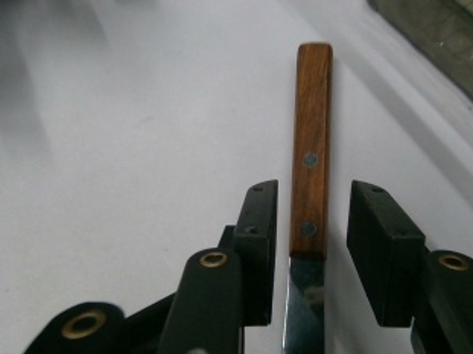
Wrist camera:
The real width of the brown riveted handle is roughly 0.013 m.
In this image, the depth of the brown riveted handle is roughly 0.123 m.
